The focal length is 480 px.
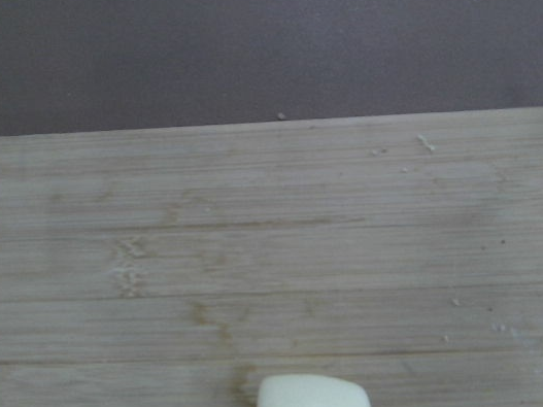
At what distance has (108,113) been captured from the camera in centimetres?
20.2

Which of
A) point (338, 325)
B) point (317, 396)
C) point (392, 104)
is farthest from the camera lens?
point (392, 104)

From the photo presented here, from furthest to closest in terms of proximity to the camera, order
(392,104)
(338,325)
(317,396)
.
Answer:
(392,104) → (338,325) → (317,396)

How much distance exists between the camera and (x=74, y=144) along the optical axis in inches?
7.21

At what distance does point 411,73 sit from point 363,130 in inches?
1.59

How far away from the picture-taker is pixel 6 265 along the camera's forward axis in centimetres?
17.8

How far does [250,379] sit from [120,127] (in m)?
0.12

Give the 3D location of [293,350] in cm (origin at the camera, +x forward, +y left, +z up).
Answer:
(17.1, -0.8, -5.3)

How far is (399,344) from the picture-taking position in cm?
17.0

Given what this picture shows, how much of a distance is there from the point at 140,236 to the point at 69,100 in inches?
2.86

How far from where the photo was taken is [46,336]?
175 mm

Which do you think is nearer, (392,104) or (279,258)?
(279,258)

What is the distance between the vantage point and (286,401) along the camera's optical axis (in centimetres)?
14.9

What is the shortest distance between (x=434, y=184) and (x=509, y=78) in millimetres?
62

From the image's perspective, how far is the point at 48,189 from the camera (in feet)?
0.59

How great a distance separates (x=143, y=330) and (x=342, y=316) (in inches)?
2.85

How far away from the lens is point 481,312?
0.17 m

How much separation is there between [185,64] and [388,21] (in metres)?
0.09

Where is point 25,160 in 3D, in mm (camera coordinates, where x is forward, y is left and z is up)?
(183, 95, 17)

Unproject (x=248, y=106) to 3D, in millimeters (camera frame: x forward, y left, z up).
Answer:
(200, 10, 41)

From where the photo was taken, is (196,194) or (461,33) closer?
(196,194)

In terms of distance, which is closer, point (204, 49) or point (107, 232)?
point (107, 232)

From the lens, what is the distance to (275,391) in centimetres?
15.4
